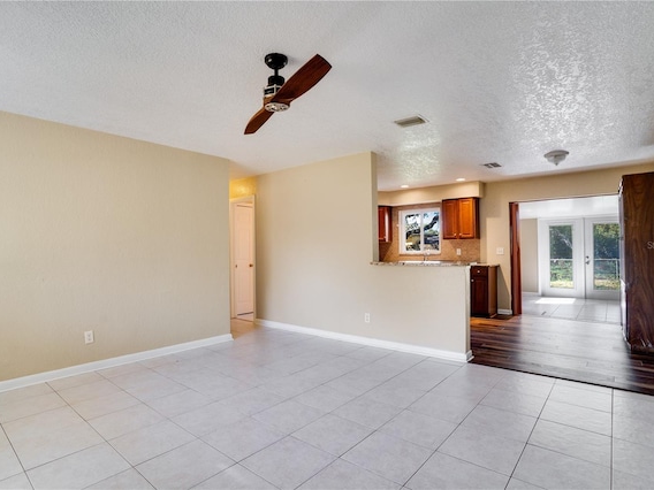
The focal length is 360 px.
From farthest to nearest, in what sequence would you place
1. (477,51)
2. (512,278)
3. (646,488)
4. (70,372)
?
(512,278) > (70,372) > (477,51) > (646,488)

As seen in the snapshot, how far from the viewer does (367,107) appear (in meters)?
3.20

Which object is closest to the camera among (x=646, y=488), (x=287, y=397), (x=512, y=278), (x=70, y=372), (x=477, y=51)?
(x=646, y=488)

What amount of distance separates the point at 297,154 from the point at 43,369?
3596 mm

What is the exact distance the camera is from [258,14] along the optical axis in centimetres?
191

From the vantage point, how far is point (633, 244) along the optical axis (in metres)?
4.29

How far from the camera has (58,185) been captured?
136 inches

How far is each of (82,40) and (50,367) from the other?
9.74 ft

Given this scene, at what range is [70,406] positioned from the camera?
9.14 feet

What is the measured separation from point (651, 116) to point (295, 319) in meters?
4.71

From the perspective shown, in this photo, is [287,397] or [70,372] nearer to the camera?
[287,397]

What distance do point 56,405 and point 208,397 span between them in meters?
1.19

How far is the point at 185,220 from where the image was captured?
4477mm

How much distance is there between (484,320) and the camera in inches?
248

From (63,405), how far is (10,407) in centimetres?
40

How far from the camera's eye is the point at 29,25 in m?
1.99

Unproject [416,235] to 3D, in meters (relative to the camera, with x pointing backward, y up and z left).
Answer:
(-8.00, 0.22, -2.00)

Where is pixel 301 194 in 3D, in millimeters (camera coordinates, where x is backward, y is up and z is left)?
(-5349, 756, 393)

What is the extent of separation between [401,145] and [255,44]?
258cm

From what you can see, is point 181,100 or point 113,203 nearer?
point 181,100

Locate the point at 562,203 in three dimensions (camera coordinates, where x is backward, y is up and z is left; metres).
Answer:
(-7.51, 0.88, -4.91)

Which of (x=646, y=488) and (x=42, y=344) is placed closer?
(x=646, y=488)

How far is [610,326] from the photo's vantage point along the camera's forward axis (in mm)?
5775
